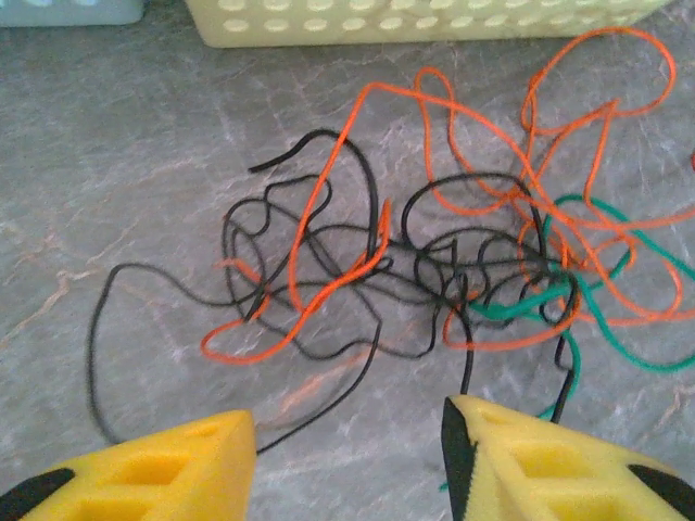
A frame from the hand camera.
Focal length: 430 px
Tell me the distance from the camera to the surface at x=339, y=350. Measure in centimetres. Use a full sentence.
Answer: The camera's distance to the surface at x=339, y=350 comes out to 18.5 cm.
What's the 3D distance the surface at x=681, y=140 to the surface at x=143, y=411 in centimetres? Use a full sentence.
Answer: Going straight from the surface at x=681, y=140 to the surface at x=143, y=411 covers 28.1 cm.
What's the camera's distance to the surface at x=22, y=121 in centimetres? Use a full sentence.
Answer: The camera is separated from the surface at x=22, y=121 by 16.5 cm.
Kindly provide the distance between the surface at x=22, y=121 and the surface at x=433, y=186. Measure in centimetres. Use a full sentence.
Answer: The Euclidean distance from the surface at x=22, y=121 to the surface at x=433, y=186 measures 16.8 cm.
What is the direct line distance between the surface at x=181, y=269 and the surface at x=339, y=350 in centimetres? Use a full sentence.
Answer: Going straight from the surface at x=181, y=269 to the surface at x=339, y=350 covers 7.4 cm.
